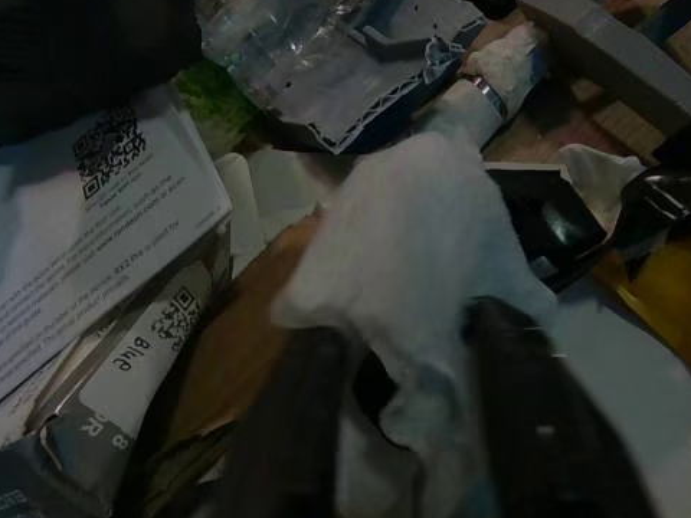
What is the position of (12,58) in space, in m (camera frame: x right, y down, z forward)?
(-0.069, -0.042, 0.121)

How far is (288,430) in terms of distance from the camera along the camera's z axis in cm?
7.3

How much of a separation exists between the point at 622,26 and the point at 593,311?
3.13 inches

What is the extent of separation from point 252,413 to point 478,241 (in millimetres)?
53

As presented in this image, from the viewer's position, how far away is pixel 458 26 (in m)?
0.189

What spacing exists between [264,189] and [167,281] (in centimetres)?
6.1

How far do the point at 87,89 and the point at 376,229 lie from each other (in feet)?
0.245

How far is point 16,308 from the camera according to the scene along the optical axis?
0.134 m

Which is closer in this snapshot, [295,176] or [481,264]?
[481,264]

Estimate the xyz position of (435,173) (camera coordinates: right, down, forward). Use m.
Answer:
(0.017, -0.016, 0.105)

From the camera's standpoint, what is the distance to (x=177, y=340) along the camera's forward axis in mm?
133

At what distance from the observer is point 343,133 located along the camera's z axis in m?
0.175

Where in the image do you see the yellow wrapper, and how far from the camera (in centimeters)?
[687, 295], 14.1 centimeters

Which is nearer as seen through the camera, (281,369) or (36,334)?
(281,369)

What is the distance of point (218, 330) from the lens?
146 millimetres

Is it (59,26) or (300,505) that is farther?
(59,26)

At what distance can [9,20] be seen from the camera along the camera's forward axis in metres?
0.112

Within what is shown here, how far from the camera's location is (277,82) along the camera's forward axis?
0.194 meters
